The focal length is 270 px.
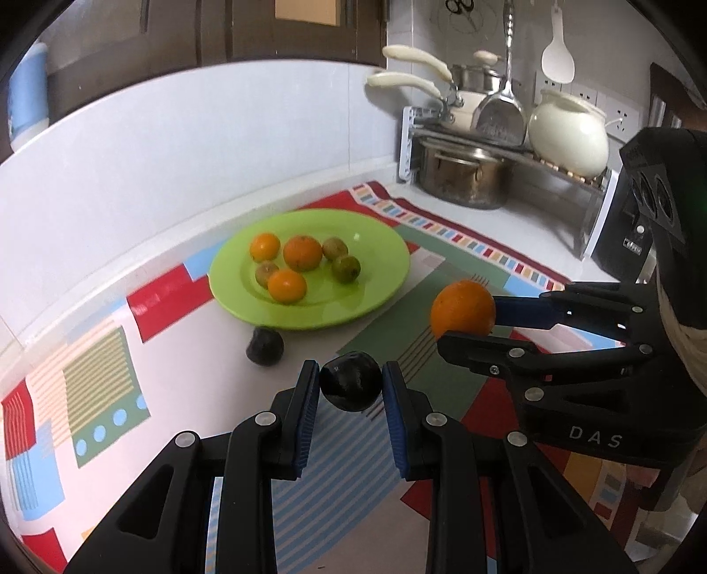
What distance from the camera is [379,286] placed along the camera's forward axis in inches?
9.87

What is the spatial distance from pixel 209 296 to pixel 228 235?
9.7 centimetres

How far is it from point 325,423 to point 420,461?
0.381ft

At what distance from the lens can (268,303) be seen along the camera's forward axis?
23.7 cm

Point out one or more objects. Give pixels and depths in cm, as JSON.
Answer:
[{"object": "dark purple fruit", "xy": [351, 387], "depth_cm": 11.0}, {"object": "orange", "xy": [462, 309], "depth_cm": 13.7}]

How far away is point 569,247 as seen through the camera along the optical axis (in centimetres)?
36.1

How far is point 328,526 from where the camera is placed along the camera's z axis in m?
0.116

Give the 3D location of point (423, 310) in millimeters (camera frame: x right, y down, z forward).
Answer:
(69, 10, 248)

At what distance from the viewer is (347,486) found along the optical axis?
0.136m

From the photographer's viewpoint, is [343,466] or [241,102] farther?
[241,102]

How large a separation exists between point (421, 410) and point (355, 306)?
150mm

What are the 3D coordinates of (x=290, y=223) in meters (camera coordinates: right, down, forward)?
(-0.079, -0.101, 0.344)

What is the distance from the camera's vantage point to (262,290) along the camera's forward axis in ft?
0.843

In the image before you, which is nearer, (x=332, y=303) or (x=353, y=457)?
(x=353, y=457)

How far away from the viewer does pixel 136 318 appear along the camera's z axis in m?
0.232

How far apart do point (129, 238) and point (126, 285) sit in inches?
2.15

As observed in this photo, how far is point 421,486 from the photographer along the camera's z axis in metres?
0.134

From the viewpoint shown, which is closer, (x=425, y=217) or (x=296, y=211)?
(x=296, y=211)
